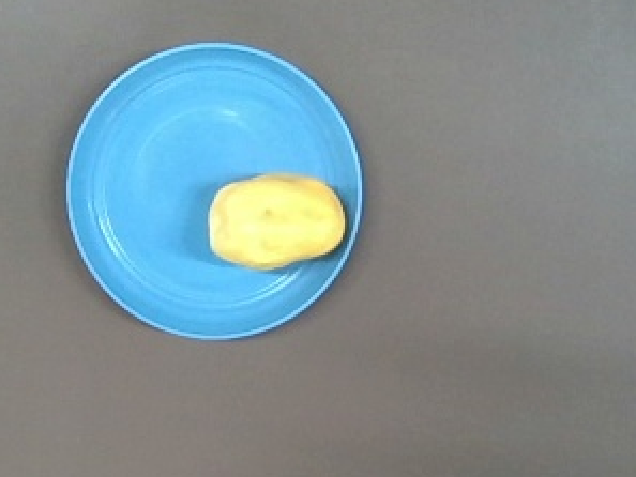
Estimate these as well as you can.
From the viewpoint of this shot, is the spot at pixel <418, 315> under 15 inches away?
No
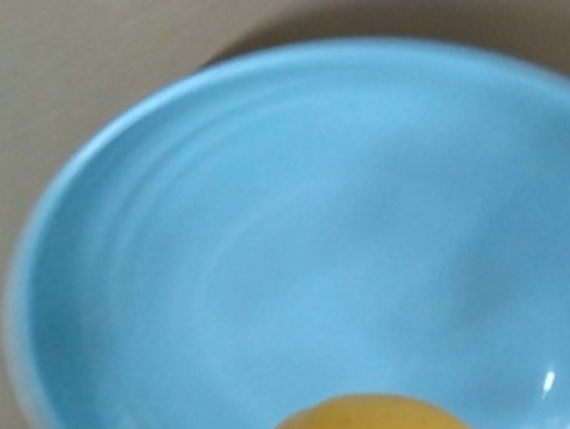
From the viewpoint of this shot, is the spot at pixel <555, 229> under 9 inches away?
Yes
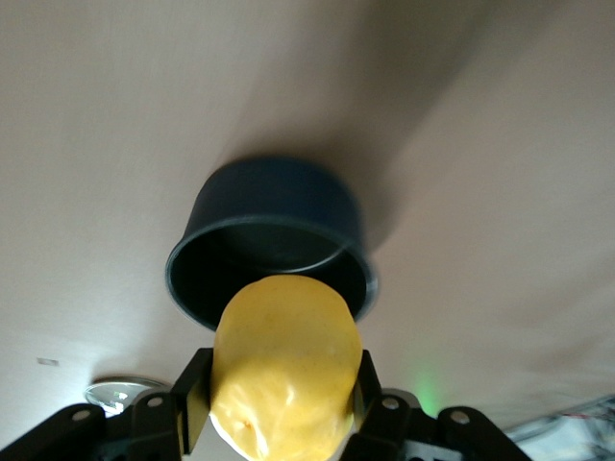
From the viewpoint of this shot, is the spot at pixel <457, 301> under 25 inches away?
Yes
